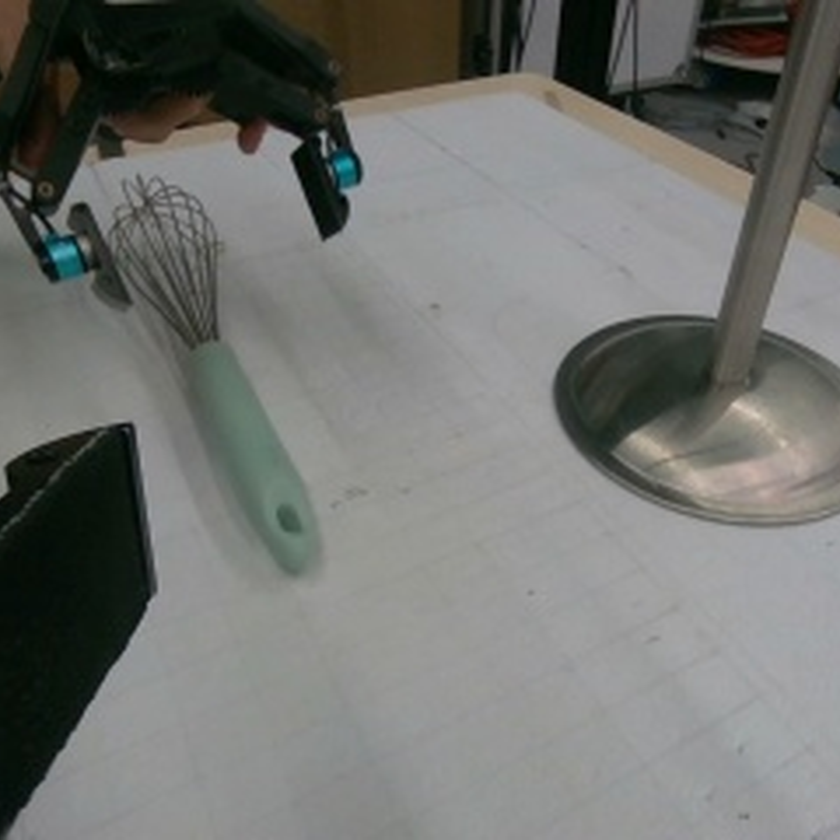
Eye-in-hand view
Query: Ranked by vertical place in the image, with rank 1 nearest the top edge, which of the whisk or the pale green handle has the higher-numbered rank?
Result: the pale green handle
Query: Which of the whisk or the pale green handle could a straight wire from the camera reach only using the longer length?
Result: the whisk
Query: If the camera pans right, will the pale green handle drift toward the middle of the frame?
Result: no
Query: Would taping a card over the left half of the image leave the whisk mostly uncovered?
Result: no
